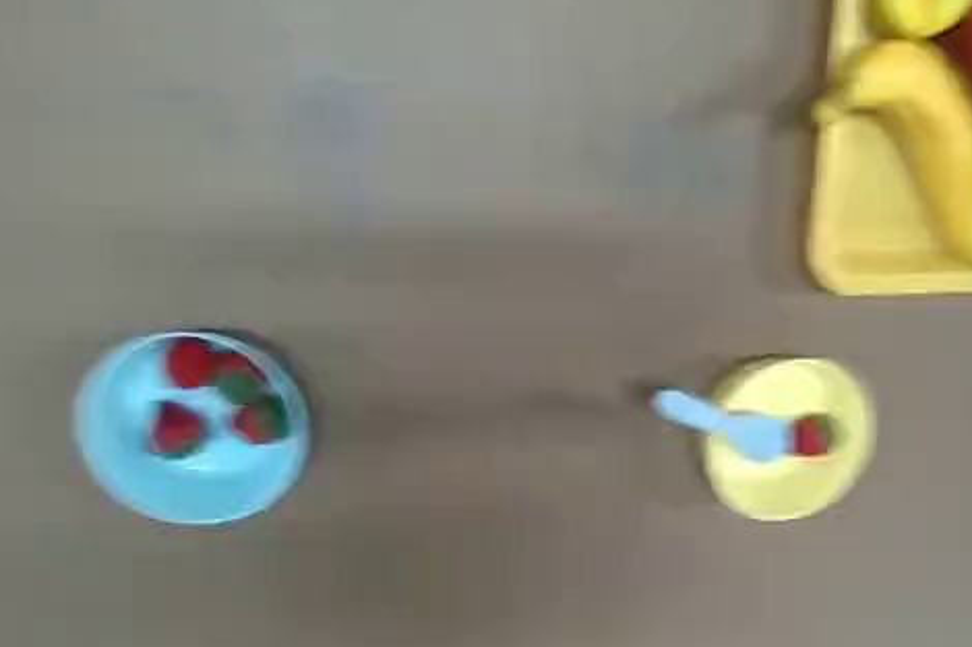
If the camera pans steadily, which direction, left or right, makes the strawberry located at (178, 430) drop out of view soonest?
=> right
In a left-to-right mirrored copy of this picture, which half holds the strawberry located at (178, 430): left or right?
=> right
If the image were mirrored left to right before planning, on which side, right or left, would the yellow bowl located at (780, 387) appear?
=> left
